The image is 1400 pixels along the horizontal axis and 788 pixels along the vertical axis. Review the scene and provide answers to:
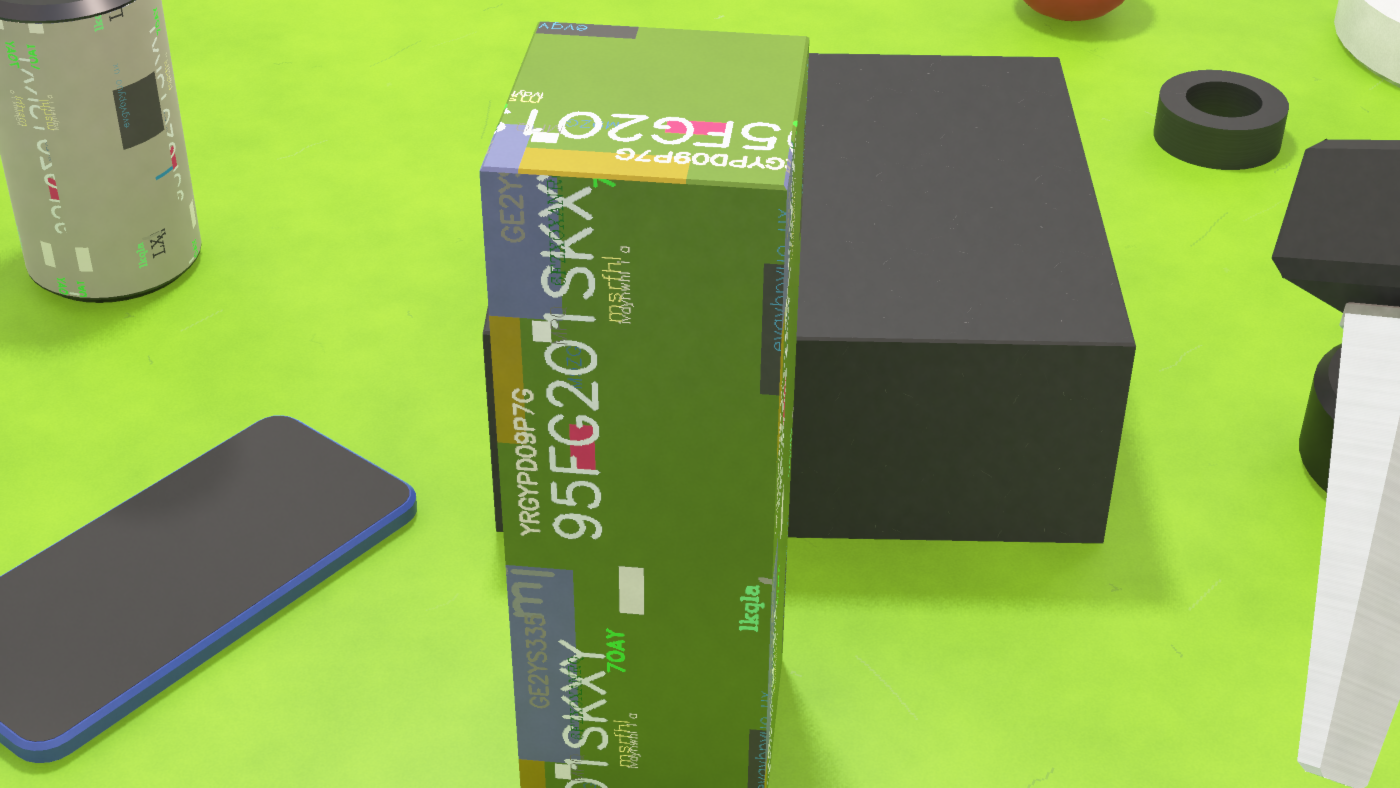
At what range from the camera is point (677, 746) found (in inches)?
20.84

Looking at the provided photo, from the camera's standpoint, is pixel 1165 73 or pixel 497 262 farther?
pixel 1165 73

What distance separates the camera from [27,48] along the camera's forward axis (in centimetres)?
69.0

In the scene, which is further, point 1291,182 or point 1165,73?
point 1165,73

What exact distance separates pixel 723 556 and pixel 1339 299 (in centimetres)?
15.5

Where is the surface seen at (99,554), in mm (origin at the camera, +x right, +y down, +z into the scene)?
(-188, 50, 629)

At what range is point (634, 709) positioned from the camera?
1.716 feet

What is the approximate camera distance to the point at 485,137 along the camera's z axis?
0.86 metres

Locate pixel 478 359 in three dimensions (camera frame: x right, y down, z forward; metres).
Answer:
(-0.080, -0.013, 0.729)

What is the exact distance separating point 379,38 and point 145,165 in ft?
0.74

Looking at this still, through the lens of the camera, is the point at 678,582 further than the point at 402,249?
No

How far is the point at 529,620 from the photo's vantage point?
0.51 metres

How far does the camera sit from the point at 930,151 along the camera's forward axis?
27.33 inches

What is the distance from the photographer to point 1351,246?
0.42 metres

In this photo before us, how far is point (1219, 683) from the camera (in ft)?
1.96

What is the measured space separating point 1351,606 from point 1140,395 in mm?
312

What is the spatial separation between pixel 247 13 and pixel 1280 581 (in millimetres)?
564
